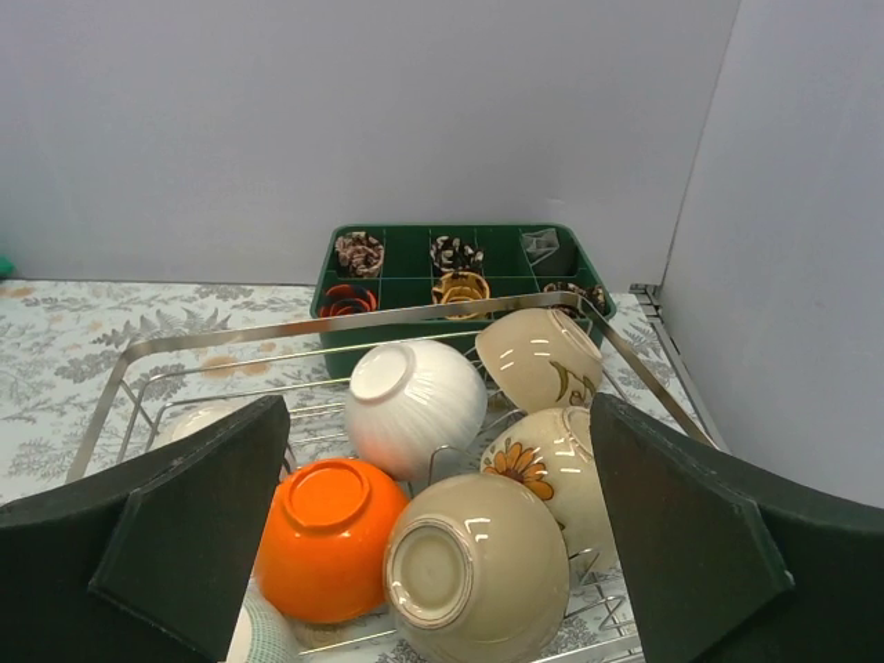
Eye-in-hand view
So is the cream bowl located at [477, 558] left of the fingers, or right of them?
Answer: right
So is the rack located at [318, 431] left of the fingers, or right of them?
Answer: left
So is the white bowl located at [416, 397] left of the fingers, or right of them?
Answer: left
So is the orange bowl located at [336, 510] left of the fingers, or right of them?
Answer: left
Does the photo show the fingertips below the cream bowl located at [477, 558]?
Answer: no
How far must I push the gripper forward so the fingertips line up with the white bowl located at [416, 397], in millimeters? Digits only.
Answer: 135
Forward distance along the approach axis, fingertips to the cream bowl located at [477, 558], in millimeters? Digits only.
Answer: 8
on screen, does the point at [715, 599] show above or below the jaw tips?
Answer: below
